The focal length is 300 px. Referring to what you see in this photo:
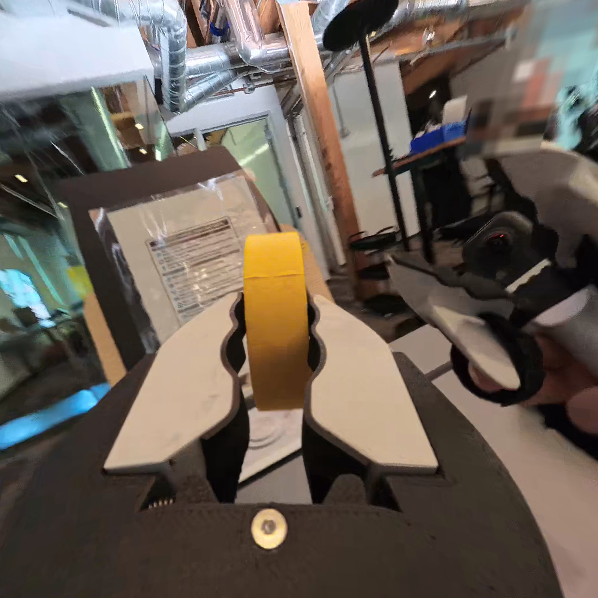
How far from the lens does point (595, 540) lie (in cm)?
27.3

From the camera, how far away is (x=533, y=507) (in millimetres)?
310

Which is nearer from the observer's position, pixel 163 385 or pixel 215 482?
pixel 163 385

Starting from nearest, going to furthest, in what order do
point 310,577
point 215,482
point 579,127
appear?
point 310,577, point 215,482, point 579,127

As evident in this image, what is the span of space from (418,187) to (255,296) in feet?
8.811

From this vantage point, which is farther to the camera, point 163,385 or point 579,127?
point 579,127

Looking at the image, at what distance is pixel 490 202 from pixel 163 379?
363.9 centimetres

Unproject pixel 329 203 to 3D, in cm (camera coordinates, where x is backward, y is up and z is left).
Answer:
(-310.6, 92.9, -27.7)

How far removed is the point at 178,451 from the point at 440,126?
257.2cm

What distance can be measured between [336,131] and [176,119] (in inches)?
75.69

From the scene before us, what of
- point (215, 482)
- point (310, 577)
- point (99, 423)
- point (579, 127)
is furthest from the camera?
point (579, 127)

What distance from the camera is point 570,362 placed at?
0.539ft

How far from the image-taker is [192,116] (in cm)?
360.6

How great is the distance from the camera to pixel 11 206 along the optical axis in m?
4.763

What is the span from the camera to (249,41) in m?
2.768

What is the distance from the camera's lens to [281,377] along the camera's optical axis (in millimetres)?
119

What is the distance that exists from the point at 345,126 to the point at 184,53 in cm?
324.3

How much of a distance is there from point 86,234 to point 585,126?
13.786ft

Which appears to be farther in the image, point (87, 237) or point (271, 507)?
point (87, 237)

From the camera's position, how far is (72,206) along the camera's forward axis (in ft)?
1.469

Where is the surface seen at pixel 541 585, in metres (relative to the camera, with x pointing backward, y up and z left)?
(-0.047, -0.045, -0.038)

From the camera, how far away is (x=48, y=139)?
3.369m

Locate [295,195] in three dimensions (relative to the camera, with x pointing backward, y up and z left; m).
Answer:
(-4.285, 1.399, 0.080)
